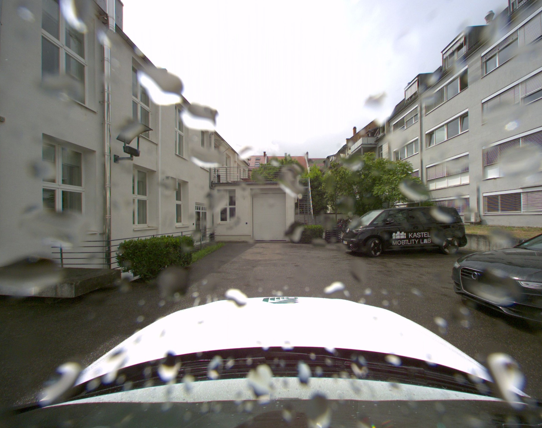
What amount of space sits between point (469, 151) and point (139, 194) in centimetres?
2079

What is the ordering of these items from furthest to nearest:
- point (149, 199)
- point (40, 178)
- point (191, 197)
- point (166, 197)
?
point (191, 197)
point (166, 197)
point (149, 199)
point (40, 178)

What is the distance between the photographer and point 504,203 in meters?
12.7

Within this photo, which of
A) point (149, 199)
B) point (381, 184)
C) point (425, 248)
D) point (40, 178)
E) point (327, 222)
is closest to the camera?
point (40, 178)

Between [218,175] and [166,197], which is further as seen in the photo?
[218,175]

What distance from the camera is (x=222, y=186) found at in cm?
1535

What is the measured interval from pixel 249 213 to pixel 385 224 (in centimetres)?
906

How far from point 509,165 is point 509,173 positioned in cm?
47

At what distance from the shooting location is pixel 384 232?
8213mm

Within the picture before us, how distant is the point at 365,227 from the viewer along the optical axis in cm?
833

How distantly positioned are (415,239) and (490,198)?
12.0m

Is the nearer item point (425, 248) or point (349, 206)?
point (425, 248)

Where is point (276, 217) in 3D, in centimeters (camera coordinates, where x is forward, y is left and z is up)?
(1561, -39, -28)

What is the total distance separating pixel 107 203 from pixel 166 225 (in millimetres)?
3457

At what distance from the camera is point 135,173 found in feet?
29.0

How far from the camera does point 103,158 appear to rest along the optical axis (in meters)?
6.92

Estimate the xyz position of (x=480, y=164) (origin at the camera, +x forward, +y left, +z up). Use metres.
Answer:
(14.18, -14.08, 3.26)

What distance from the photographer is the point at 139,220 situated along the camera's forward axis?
942 centimetres

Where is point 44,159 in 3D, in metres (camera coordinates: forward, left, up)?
(5.33, 5.40, 1.28)

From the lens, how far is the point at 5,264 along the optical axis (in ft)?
15.2

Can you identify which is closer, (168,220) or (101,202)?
(101,202)

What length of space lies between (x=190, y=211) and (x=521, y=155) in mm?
18964

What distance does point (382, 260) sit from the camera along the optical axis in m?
7.43
